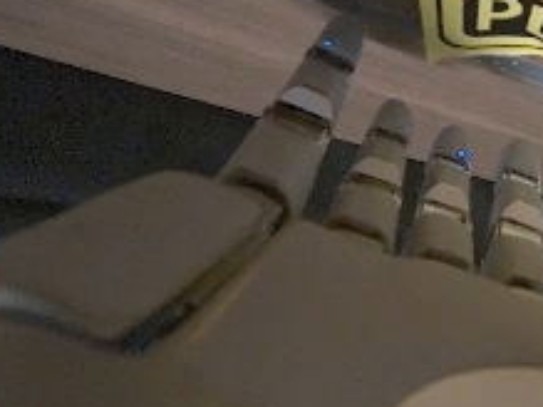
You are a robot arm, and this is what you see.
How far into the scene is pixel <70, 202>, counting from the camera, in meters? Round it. ~0.44 m
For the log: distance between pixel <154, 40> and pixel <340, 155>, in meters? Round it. ~0.19 m
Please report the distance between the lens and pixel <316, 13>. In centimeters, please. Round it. ~20 cm
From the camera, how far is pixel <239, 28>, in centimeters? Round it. ~25 cm
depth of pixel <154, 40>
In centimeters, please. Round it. ~31 cm
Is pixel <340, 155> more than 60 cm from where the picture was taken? No
